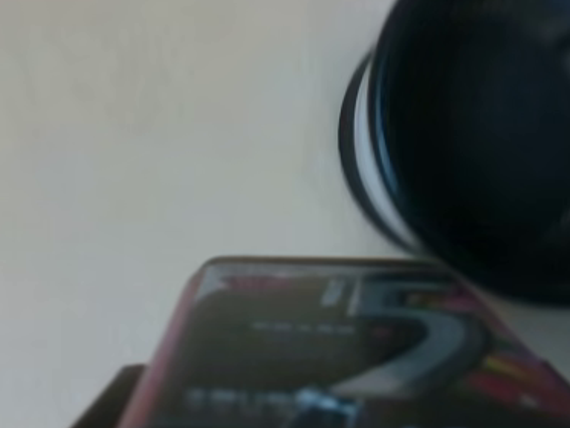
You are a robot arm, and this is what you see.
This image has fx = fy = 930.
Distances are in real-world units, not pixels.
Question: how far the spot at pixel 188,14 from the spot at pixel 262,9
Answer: 2.4 cm.

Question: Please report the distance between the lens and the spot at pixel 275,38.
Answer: 30.0 cm.

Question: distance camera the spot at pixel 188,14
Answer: 29.8 cm.

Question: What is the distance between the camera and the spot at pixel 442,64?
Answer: 29.7 cm.

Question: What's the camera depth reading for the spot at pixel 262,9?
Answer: 29.9 cm.

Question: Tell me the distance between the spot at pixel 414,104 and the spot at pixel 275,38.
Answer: 5.0 cm.

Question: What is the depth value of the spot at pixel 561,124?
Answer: 29.7 cm.

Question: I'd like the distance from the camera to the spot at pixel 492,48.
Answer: 29.5 cm.

